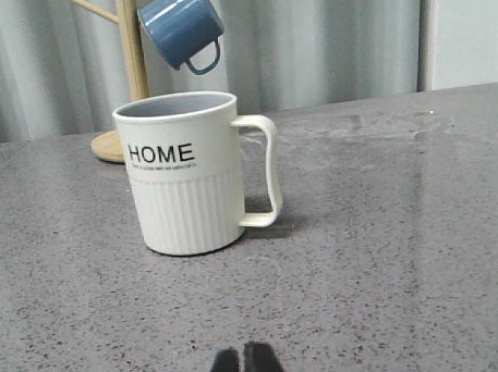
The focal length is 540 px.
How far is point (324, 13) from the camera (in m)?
0.740
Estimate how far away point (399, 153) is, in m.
0.528
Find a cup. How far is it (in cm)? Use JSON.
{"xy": [185, 173], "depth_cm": 33.9}
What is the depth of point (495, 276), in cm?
30.5
